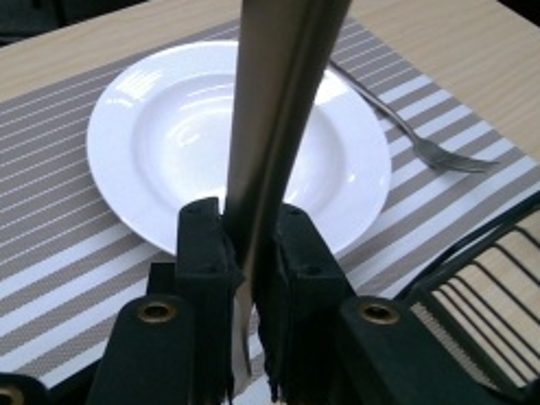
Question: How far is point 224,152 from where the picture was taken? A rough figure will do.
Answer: Around 357 mm.

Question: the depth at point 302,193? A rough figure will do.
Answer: Around 348 mm.

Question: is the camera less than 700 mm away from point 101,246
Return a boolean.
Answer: True

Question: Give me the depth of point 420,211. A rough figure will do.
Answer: Around 371 mm.

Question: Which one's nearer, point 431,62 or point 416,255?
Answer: Point 416,255.

